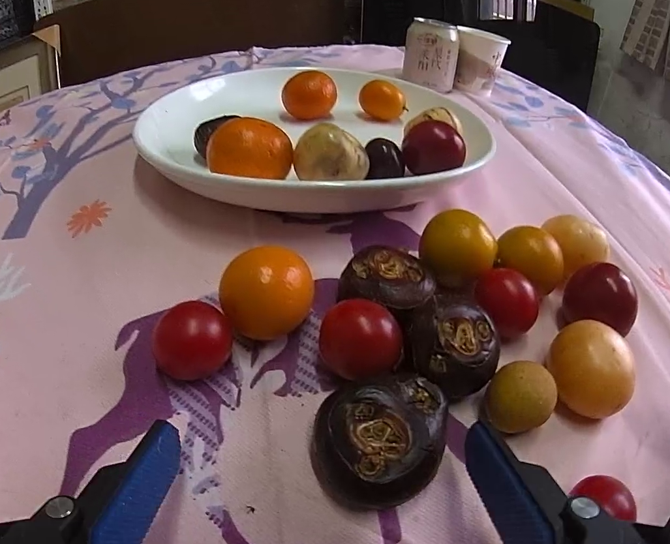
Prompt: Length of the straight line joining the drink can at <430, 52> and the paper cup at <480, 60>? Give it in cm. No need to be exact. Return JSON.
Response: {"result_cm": 7}

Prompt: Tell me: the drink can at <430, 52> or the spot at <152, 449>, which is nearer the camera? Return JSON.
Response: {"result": "spot at <152, 449>"}

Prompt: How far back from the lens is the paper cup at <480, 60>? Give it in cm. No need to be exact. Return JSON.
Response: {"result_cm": 43}

